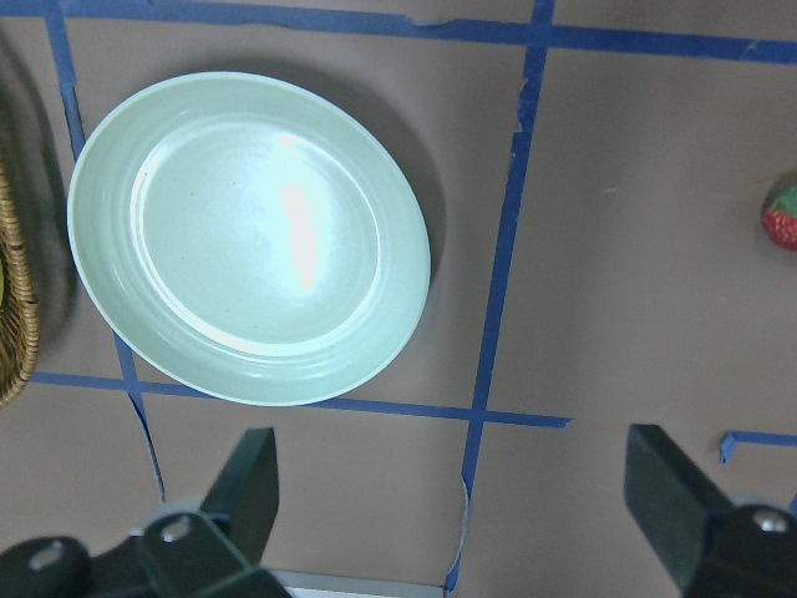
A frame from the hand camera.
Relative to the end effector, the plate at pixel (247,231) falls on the left.
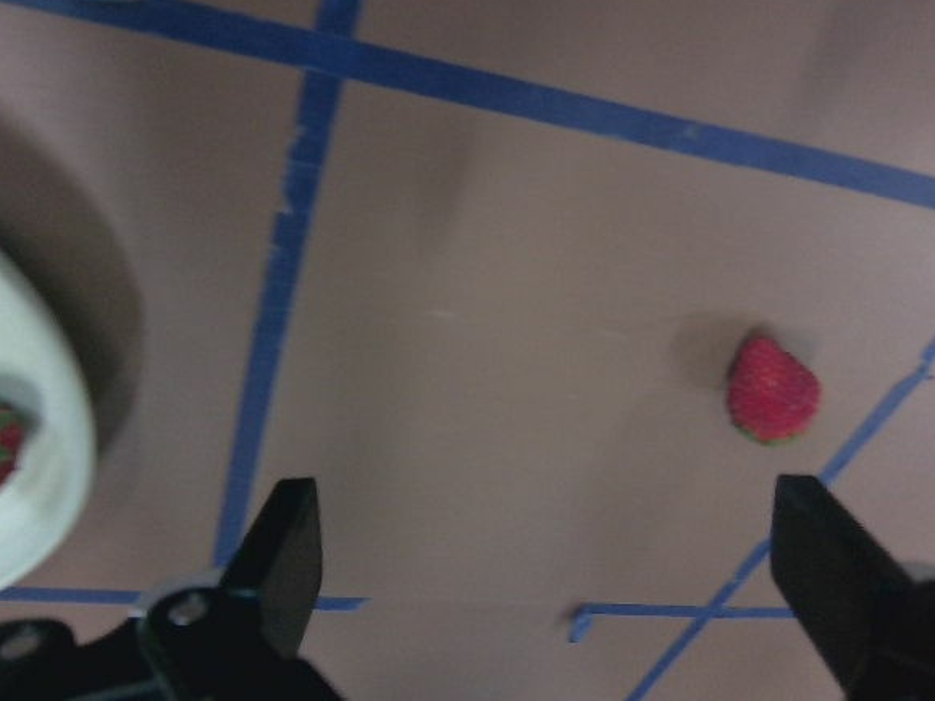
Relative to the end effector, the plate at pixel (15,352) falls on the left.
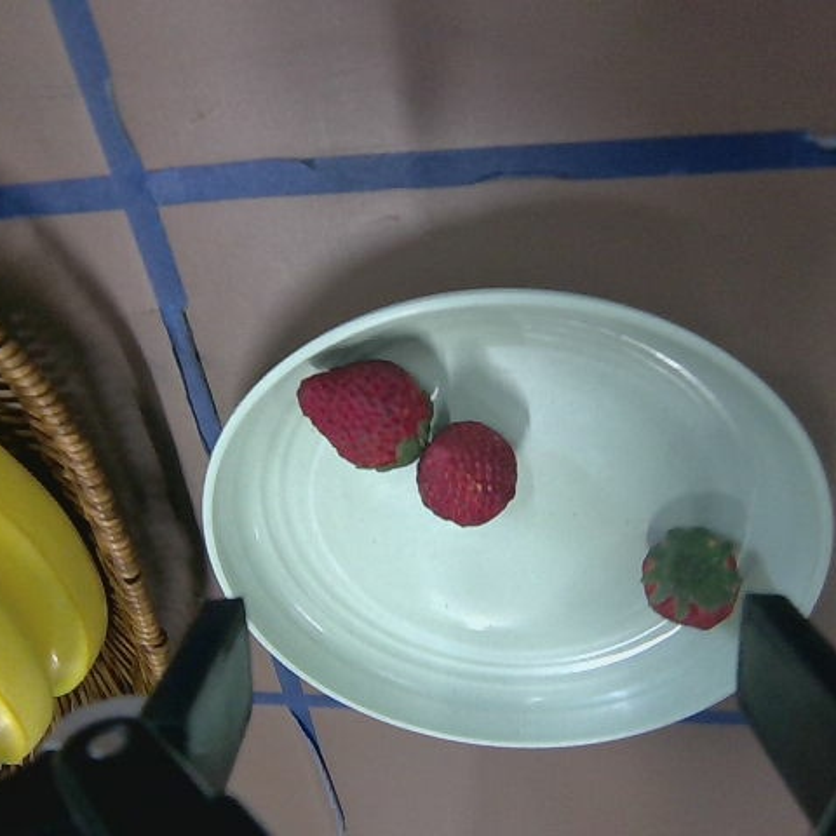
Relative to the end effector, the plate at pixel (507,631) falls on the right.
